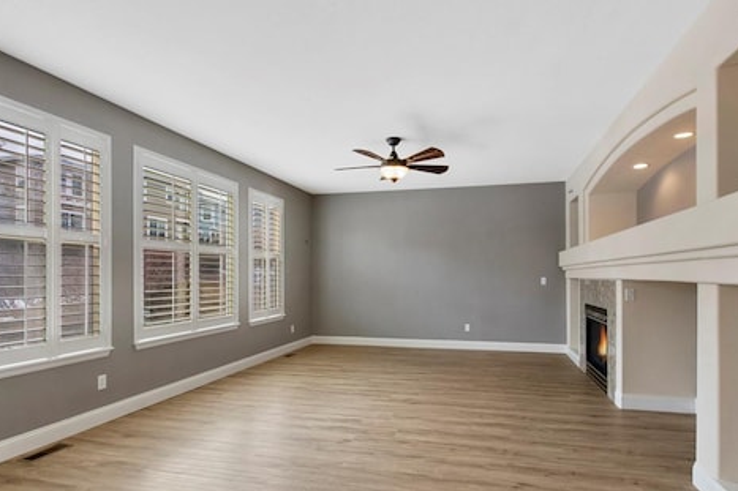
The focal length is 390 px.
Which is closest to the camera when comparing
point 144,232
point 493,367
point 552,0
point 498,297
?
point 552,0

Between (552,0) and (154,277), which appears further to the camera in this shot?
(154,277)

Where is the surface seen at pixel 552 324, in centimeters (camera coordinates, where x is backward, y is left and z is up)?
(-656, -328, -142)

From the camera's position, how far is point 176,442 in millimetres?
3186

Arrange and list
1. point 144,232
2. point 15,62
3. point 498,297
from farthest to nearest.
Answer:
1. point 498,297
2. point 144,232
3. point 15,62

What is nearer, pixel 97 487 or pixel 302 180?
pixel 97 487

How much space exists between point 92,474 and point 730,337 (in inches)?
163

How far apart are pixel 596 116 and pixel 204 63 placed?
3606 millimetres

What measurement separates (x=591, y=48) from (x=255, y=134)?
3.46 meters

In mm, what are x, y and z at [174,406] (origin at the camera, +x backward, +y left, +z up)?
(-4083, 2025, -1714)

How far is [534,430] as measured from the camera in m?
3.22

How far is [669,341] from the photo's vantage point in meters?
3.57

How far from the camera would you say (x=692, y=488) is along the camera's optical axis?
2216 mm

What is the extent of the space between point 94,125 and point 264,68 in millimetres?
1827

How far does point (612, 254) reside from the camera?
357cm

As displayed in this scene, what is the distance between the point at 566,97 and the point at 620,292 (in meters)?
1.96

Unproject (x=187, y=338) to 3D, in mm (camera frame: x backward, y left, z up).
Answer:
(-4653, 2131, -1128)

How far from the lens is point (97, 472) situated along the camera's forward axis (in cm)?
271

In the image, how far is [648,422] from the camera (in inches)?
129

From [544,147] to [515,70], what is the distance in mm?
2161

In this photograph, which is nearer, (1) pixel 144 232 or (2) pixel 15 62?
(2) pixel 15 62

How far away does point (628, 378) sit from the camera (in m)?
3.66

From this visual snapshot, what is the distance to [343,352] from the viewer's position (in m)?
6.81
